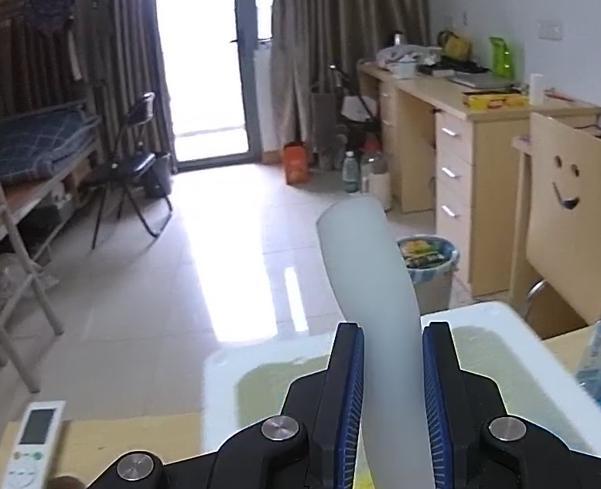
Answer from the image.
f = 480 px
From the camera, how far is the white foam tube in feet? 0.4
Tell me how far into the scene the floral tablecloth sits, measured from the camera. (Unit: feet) Not in view.
